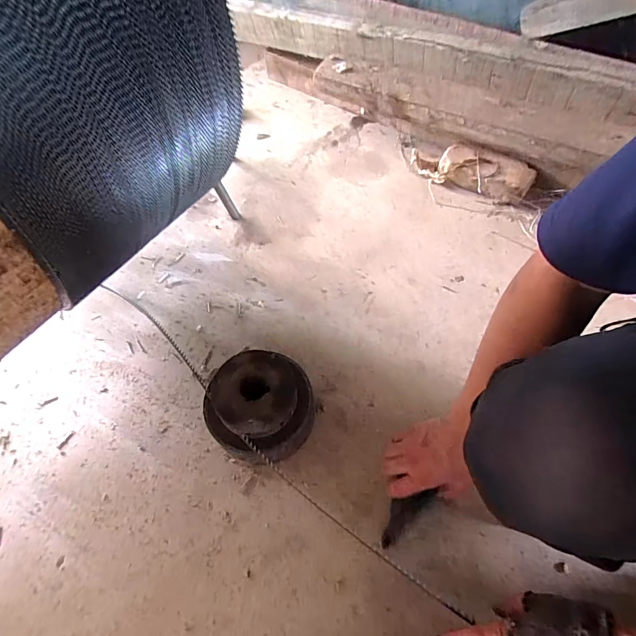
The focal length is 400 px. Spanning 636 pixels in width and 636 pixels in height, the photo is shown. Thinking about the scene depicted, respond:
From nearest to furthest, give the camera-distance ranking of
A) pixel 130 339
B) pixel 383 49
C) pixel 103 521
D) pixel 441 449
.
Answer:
pixel 441 449, pixel 103 521, pixel 130 339, pixel 383 49

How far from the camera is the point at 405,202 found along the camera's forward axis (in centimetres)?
91.8

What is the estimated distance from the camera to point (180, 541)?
546 mm

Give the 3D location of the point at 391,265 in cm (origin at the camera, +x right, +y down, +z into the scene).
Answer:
(15.0, -10.7, 81.2)

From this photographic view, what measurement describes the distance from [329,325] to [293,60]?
0.865m

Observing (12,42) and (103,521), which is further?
(103,521)

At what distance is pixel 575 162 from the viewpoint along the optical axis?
2.693 ft

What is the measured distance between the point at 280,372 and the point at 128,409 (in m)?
0.285

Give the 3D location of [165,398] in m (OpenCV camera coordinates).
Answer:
(-0.255, 0.135, 0.665)

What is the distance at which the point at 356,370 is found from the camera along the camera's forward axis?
681mm

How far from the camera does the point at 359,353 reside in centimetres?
69.5

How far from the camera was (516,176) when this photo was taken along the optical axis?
0.869 meters

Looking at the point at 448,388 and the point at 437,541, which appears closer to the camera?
the point at 437,541

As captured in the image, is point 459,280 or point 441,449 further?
point 459,280

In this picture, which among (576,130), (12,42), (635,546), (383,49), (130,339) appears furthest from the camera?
(383,49)

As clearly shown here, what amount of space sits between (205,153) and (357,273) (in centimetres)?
37.1

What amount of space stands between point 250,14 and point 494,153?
0.758 meters

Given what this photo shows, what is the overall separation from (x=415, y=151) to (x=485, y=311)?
456mm

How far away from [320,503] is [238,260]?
0.499m

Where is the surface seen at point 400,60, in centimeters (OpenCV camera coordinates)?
(19.8, -61.5, 94.9)

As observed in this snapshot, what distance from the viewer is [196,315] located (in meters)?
0.755

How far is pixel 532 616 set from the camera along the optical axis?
386mm

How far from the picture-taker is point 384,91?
36.53 inches
